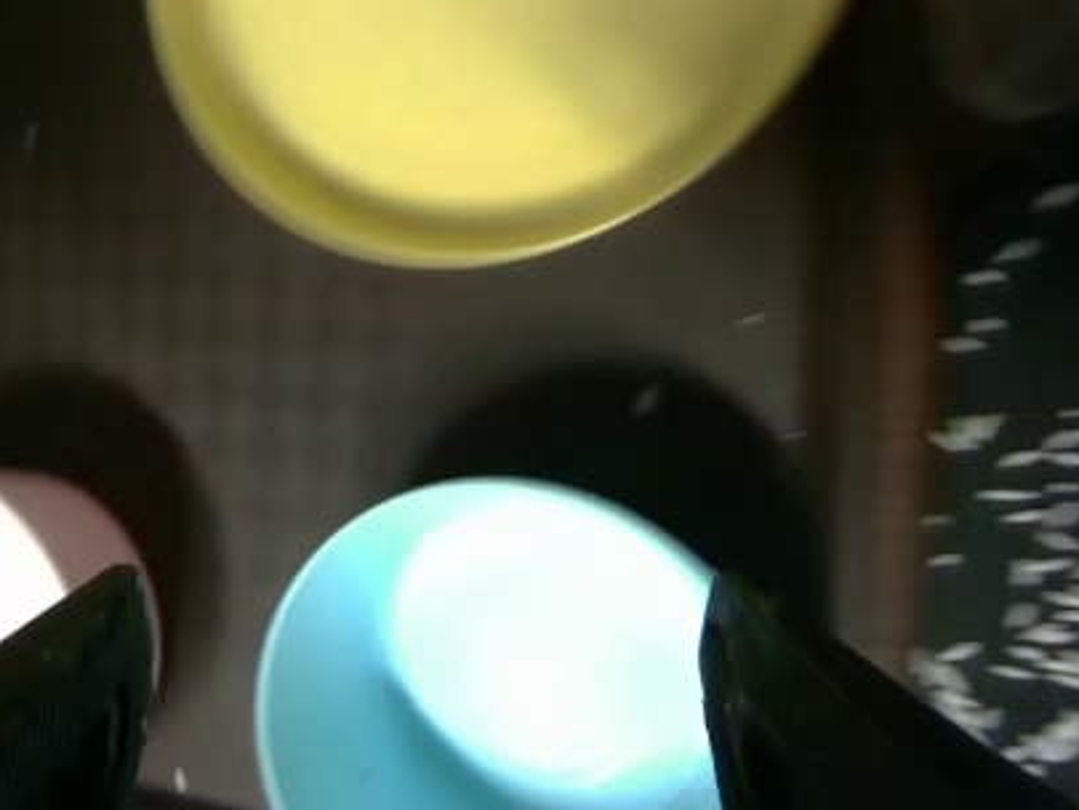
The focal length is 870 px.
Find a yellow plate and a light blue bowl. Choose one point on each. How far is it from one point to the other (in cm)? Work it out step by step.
Yellow plate: pixel (486, 35), depth: about 22.8 cm
Light blue bowl: pixel (374, 744), depth: about 22.6 cm
Gap across the image: about 18.9 cm
Depth gap = 22.8 - 22.6 = 0.2 cm
Total distance = sqrt(gap across the image^2 + depth gap^2) = sqrt(18.9^2 + 0.2^2) = 18.9 cm
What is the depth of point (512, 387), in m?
0.230
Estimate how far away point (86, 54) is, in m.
0.278
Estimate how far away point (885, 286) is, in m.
0.198
